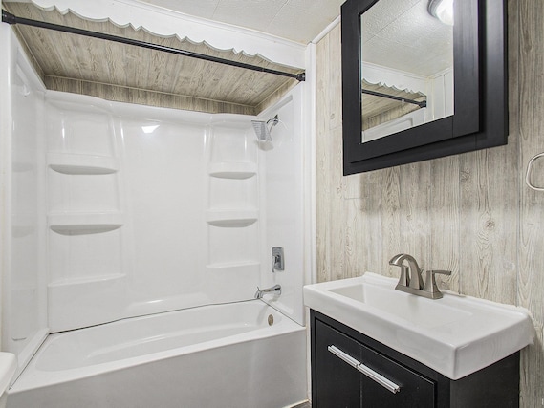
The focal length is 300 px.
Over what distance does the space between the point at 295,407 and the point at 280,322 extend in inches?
19.4

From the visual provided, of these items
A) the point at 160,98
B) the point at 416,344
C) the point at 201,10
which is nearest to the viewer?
the point at 416,344

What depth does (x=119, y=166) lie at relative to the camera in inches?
87.0

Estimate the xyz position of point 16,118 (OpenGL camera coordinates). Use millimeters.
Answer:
(-1300, 438, -1451)

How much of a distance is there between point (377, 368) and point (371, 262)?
61cm

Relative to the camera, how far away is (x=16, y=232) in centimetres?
143

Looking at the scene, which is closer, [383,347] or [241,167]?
[383,347]

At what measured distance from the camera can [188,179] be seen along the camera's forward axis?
2.46 m

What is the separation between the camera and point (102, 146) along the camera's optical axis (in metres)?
2.16

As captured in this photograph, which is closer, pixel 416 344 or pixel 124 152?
pixel 416 344

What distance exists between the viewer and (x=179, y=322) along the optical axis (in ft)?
7.58

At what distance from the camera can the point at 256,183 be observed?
8.65ft

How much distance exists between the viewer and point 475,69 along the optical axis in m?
0.95

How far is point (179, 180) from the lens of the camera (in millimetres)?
2419

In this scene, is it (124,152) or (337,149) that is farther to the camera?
(124,152)

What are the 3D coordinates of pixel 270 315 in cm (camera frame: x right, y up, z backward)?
(-2, -86, -227)

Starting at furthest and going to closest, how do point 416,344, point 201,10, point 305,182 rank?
1. point 305,182
2. point 201,10
3. point 416,344

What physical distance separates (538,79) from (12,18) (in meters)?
2.04

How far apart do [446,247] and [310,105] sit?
1.21 metres

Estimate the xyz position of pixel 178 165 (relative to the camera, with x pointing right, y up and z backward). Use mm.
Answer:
(-778, 317, -2421)

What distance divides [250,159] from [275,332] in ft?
4.85

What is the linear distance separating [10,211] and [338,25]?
77.0 inches

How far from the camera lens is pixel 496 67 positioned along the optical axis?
0.91 metres
